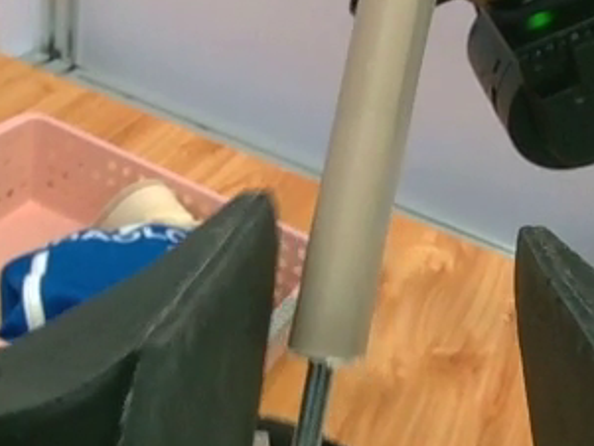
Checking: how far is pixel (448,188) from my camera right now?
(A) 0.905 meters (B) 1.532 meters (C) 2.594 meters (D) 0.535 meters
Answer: A
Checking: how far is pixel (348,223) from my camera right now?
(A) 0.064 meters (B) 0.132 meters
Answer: B
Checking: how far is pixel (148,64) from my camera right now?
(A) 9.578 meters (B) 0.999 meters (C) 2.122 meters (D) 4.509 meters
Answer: B
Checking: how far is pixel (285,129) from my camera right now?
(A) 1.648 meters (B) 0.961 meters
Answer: B
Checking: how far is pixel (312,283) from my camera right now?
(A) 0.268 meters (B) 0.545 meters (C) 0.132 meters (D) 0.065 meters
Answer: C
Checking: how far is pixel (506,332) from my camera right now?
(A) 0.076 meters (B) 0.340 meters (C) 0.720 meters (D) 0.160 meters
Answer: C
